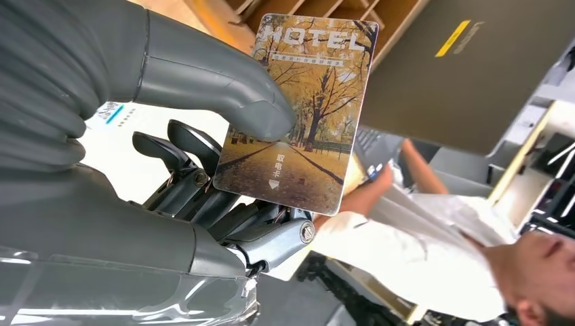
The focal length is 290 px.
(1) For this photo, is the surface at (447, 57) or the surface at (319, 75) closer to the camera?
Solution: The surface at (319, 75) is in front.
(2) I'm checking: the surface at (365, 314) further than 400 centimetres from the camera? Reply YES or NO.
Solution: NO
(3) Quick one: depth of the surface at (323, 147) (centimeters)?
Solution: 12.0 centimetres, roughly.
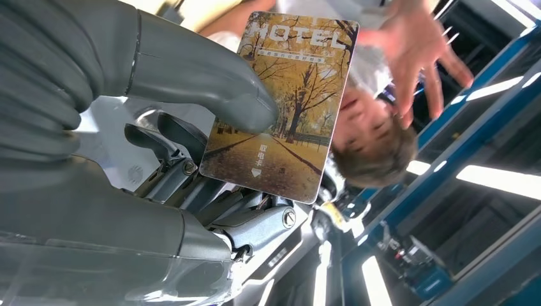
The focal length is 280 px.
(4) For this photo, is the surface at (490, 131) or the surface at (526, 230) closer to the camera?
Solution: The surface at (526, 230) is in front.
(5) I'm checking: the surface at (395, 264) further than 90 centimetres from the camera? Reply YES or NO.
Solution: YES
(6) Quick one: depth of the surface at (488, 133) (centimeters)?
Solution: 315.0 centimetres, roughly.
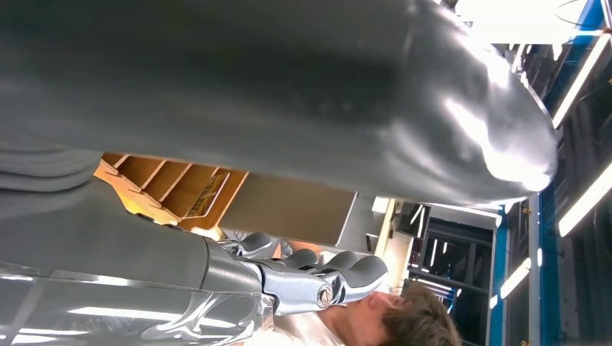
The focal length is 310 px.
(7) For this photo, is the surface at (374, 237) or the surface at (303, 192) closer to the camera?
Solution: The surface at (303, 192) is in front.
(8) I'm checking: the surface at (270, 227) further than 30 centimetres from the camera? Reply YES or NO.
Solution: YES
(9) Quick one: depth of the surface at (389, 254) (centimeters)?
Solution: 289.9 centimetres, roughly.
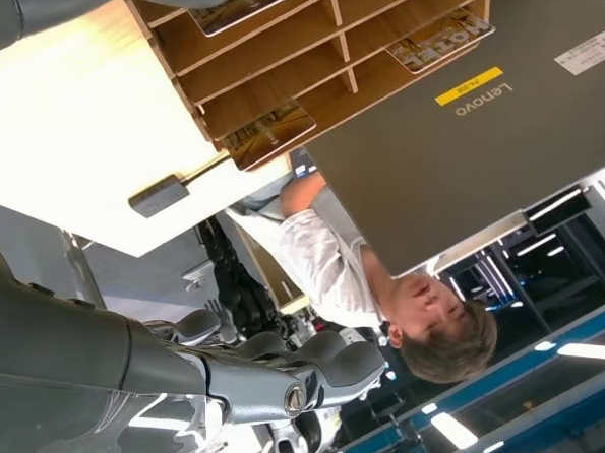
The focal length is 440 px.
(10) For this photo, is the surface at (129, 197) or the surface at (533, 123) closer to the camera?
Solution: The surface at (533, 123) is in front.
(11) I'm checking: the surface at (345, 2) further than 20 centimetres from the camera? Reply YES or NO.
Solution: YES
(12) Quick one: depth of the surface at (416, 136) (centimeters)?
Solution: 44.2 centimetres, roughly.
